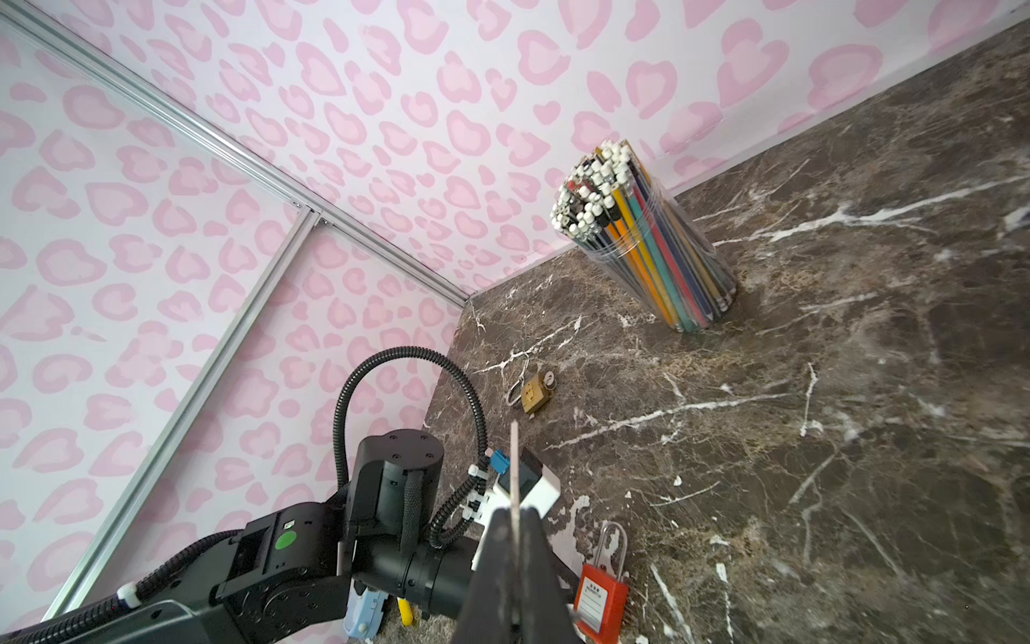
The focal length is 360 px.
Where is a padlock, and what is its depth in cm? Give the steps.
Location: (602, 593)
Edges: (581, 577), (627, 587)
Apparent span = √((627 - 581)² + (587 - 577)²) = 47 px
Physical span ≈ 4.1 cm
Distance = focal length × physical span / apparent span = 360 × 4.1 / 47 = 31.4 cm
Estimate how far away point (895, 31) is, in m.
0.329
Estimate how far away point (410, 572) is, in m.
0.295
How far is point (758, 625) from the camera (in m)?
0.242
